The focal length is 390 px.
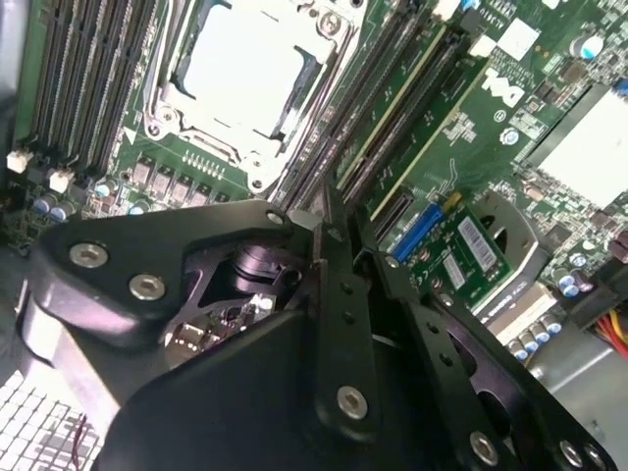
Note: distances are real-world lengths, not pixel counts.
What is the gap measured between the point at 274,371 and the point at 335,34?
0.460 ft

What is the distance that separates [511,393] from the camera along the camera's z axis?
97 millimetres

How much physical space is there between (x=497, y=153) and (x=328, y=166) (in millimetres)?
82

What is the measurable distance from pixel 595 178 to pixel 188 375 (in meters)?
0.200

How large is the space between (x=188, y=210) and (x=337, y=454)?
67 millimetres

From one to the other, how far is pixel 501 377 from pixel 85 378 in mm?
95

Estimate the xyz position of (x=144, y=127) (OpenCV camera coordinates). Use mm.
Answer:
(-81, -51, 187)

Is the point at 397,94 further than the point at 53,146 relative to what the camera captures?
No

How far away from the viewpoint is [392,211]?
201 millimetres

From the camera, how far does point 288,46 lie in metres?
0.161

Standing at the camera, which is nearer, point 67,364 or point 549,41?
point 67,364

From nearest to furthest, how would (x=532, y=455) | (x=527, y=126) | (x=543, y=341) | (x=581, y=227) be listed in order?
1. (x=532, y=455)
2. (x=527, y=126)
3. (x=581, y=227)
4. (x=543, y=341)

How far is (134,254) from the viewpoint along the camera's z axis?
0.078m

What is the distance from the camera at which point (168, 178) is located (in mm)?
197

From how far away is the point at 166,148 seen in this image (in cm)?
19.3

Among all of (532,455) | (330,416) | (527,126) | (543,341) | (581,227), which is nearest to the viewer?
(330,416)

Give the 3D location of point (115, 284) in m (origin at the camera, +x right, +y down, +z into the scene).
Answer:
(-0.035, 0.009, 0.069)

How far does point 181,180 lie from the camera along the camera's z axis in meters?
0.199

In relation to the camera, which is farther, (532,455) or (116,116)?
(116,116)

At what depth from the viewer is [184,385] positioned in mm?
62

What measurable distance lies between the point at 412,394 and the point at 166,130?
0.532 ft

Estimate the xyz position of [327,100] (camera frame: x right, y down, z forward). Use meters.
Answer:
(0.007, -0.060, 0.176)

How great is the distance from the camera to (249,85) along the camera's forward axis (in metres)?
0.169
